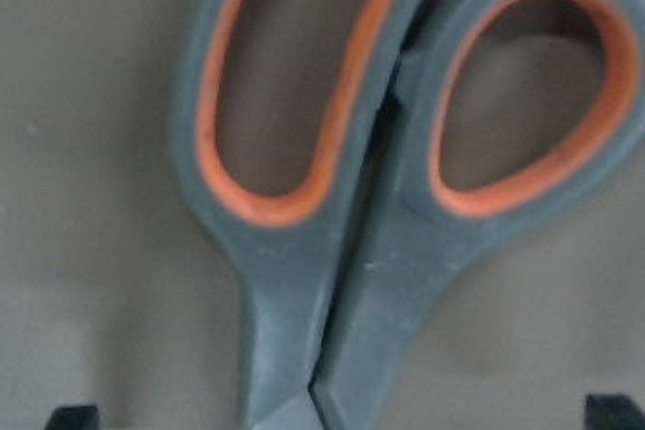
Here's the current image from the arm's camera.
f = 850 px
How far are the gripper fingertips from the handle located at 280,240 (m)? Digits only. 0.044
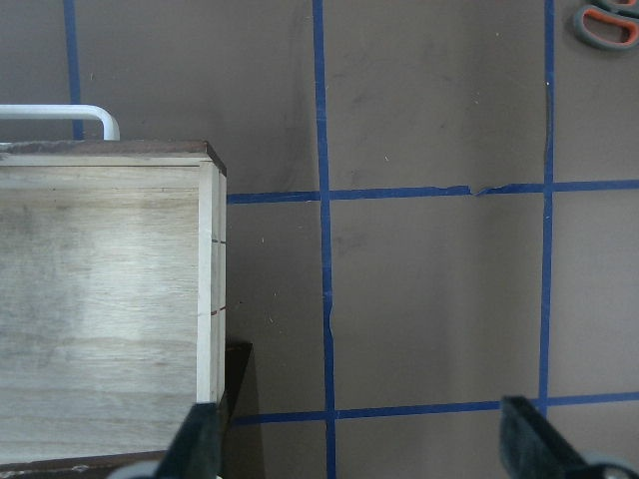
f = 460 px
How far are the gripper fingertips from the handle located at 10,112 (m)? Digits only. 0.331
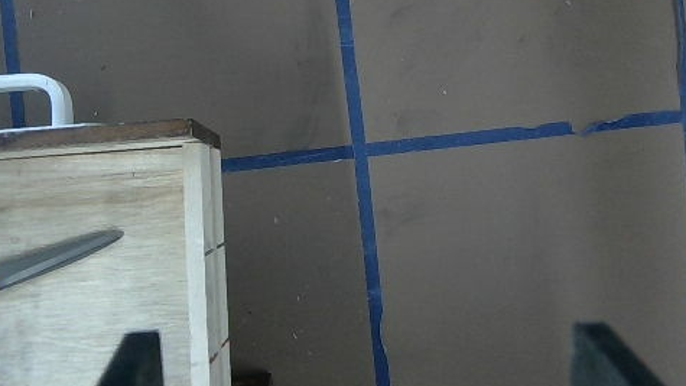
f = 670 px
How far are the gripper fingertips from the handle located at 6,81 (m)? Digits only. 0.276
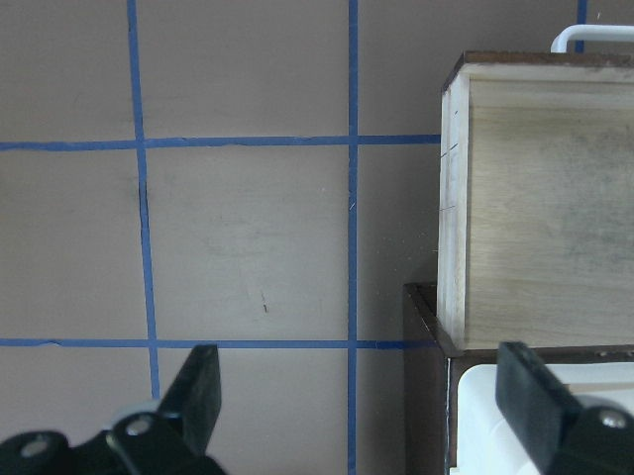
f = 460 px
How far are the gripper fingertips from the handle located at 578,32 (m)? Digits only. 0.345
